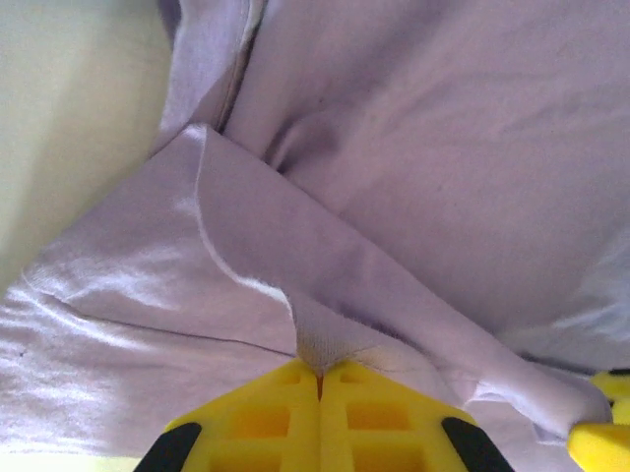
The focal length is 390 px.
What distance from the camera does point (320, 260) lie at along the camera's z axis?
0.506 feet

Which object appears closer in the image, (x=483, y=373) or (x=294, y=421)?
(x=294, y=421)

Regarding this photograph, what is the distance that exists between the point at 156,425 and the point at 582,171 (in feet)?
0.818

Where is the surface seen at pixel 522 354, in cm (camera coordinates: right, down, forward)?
(12.7, 7.3, 23.5)

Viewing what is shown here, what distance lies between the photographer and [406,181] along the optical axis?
17.0 cm

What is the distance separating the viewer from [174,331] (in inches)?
6.84

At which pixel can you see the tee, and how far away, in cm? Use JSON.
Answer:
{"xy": [443, 147], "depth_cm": 16.7}

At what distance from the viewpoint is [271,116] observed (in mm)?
142

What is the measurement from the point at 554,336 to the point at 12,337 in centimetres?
28.1

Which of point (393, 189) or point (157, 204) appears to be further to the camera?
point (393, 189)

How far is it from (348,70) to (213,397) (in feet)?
0.547

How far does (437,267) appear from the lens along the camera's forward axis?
0.635ft

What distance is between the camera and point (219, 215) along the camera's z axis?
0.137 metres

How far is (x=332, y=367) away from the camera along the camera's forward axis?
0.279ft

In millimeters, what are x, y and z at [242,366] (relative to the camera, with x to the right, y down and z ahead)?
(-36, 65, 192)

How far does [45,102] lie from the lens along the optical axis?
12.9 cm

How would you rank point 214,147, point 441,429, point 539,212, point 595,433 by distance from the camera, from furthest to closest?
point 539,212, point 595,433, point 214,147, point 441,429

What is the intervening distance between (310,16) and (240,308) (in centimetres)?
11.8
